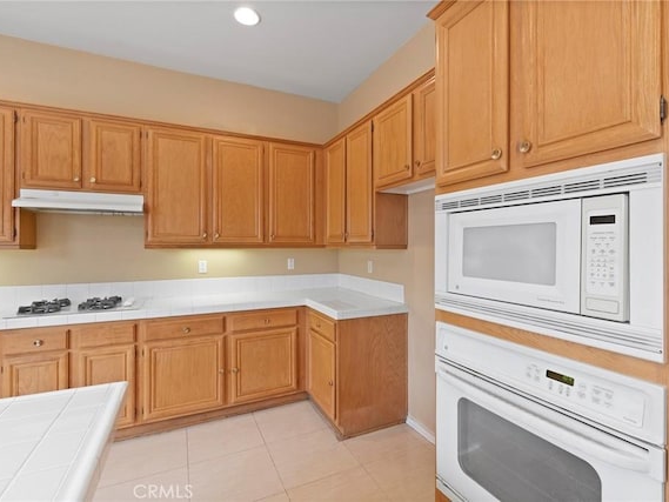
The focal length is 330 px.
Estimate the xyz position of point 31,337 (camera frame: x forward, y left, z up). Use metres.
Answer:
(2.20, 1.99, -0.57)

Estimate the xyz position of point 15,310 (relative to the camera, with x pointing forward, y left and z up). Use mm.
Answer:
(2396, 2278, -429)

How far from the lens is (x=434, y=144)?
1868 mm

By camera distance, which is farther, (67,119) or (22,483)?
(67,119)

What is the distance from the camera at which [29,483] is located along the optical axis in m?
0.64

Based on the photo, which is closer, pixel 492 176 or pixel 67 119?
pixel 492 176

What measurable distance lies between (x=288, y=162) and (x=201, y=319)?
1.59 m

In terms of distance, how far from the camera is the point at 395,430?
2522 mm

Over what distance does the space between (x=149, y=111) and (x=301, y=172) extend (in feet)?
4.68

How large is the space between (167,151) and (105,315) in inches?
53.0

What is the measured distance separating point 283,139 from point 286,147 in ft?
0.87

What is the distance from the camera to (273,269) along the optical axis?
3.43 metres

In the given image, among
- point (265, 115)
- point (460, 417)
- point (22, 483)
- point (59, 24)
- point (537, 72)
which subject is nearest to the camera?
point (22, 483)

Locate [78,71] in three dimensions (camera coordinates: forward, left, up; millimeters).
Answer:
(2737, 2102, 1478)

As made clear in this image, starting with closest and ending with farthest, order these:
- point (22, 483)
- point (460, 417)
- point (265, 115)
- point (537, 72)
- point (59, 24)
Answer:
point (22, 483)
point (537, 72)
point (460, 417)
point (59, 24)
point (265, 115)

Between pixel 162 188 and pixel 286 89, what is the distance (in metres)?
1.62

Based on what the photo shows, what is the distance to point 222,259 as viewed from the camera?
3.21 metres

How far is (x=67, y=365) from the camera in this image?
228 centimetres

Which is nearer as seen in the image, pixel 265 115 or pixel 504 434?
pixel 504 434

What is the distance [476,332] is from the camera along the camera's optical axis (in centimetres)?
124

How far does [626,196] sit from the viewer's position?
806mm

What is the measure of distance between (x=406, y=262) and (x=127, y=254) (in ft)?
7.82

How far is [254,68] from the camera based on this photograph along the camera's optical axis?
9.82 ft
